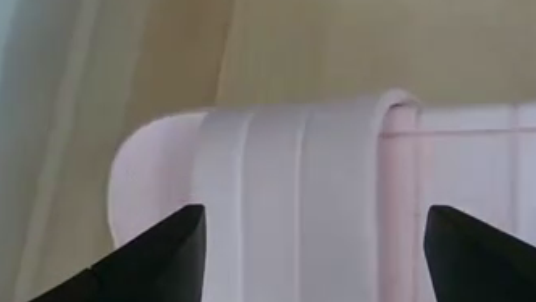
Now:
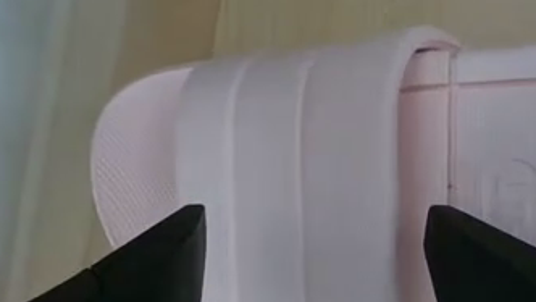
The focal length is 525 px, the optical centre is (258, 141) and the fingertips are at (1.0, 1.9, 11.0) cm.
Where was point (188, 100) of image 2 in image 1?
[204, 139]
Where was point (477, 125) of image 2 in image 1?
[437, 163]
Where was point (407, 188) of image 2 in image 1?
[385, 213]
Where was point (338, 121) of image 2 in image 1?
[332, 159]
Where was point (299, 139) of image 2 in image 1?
[300, 173]
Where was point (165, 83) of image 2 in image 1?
[177, 125]
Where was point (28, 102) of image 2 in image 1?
[40, 139]
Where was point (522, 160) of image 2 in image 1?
[469, 190]
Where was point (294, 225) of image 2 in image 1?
[292, 244]
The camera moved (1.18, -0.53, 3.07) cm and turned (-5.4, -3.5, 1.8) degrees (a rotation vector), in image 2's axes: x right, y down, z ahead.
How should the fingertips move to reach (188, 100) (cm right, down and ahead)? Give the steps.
Same point in image 1: (204, 139)
Lens distortion: small
Corrected for the turn = (204, 139) rotated by (5.4, 3.5, -1.8) degrees = (235, 91)
Disparity in x = 235 - 188 = 47 px
Pixels from centre = 235 - 258 = -23 px
Depth = (focal length × move right - pixels from centre × move ahead) / disparity = (525 × 1.18 - (-23) × 3.07) / 47 = (619.5 - (-70.61)) / 47 = 690.11 / 47 = 14.7 cm
Right of the camera = (x - centre x) × depth / focal length = (188 - 258) × 14.7 / 525 = -2.0 cm
Down from the camera = (y - centre y) × depth / focal length = (100 - 141) × 14.7 / 525 = -1.1 cm
From the fingertips = (right, down, depth) - fingertips = (-2.0, -1.1, 14.7) - (1.0, 1.9, 11.0) = (-3.0, -3.0, 3.7) cm
If I closed now, would that point be between the fingertips? no
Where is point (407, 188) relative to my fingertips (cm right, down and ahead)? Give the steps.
Same point in image 1: (385, 213)
Lens distortion: small
Corrected for the turn = (385, 213) rotated by (5.4, 3.5, -1.8) degrees = (420, 159)
Disparity in y = 159 - 188 = -29 px
Pixels from centre = 159 - 141 = 18 px
Depth = (focal length × move down - pixels from centre × move ahead) / disparity = (525 × (-0.53) - 18 × 3.07) / (-29) = (-278.25 - 55.26) / (-29) = -333.51 / (-29) = 11.5 cm
Right of the camera = (x - centre x) × depth / focal length = (407 - 258) × 11.5 / 525 = 3.3 cm
Down from the camera = (y - centre y) × depth / focal length = (188 - 141) × 11.5 / 525 = 1.0 cm
From the fingertips = (right, down, depth) - fingertips = (3.3, 1.0, 11.5) - (1.0, 1.9, 11.0) = (2.3, -0.9, 0.5) cm
If I closed now, would that point be between the fingertips? maybe
